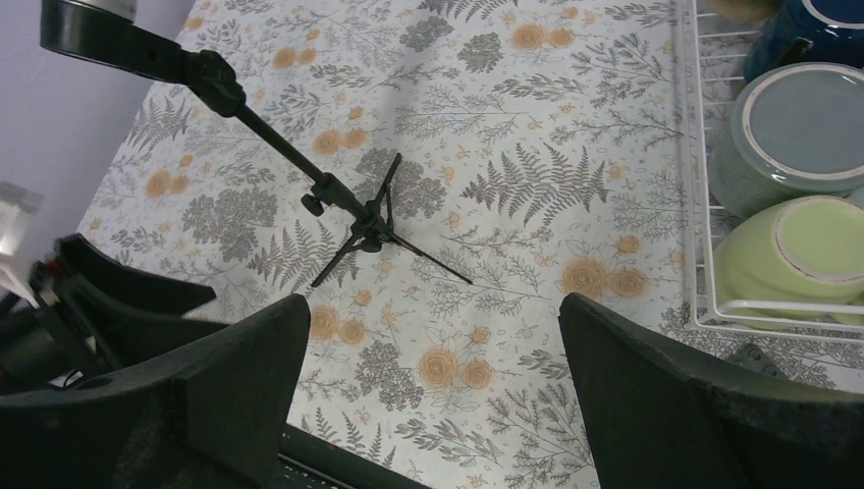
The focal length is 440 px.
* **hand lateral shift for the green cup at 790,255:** 215 mm to the right
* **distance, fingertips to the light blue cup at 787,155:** 297 mm
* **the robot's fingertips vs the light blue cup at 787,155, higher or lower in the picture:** lower
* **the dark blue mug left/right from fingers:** 283 mm to the right
